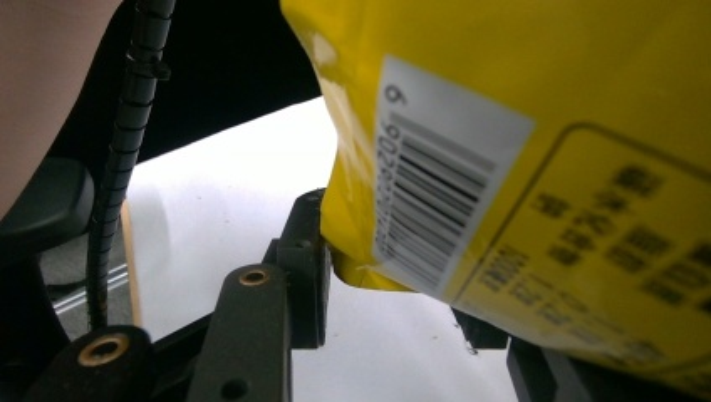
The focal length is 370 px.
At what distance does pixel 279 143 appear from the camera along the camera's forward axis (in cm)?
33.9

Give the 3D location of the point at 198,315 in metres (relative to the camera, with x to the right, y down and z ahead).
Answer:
(-0.096, 0.071, 0.223)

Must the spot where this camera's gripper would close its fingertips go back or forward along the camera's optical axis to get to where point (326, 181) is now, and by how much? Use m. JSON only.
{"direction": "forward", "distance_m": 0.181}

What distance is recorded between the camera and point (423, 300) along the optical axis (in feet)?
0.69

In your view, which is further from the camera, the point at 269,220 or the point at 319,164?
the point at 319,164

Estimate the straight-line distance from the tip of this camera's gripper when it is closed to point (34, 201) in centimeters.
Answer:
22.6

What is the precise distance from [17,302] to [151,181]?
0.13 metres

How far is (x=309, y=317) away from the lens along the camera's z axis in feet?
0.27

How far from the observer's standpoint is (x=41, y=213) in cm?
21.1

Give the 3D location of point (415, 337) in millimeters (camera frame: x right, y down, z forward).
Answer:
(32, 74, 196)

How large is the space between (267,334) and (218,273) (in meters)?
0.20

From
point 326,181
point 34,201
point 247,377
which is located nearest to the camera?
point 247,377

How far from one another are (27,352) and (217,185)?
0.20m

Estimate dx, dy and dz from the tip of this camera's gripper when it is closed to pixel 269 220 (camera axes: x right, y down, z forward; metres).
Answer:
(-0.073, 0.008, 0.160)

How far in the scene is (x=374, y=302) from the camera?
0.21m

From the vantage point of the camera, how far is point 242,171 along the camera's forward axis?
0.32 m

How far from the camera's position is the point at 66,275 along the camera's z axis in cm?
104.5

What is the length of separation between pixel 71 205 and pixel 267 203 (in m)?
0.12

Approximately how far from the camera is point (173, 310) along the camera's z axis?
229 millimetres

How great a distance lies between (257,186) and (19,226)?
14.8 centimetres

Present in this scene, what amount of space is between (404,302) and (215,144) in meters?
0.24

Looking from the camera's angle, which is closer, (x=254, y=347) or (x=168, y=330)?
(x=254, y=347)

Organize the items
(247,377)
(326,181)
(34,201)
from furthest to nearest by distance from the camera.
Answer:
1. (326,181)
2. (34,201)
3. (247,377)

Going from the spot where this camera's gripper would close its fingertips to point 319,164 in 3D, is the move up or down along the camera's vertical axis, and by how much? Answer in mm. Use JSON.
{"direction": "up", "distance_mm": 37}

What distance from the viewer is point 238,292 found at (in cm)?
6.9

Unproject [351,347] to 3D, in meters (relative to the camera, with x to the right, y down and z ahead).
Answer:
(-0.002, 0.080, 0.197)
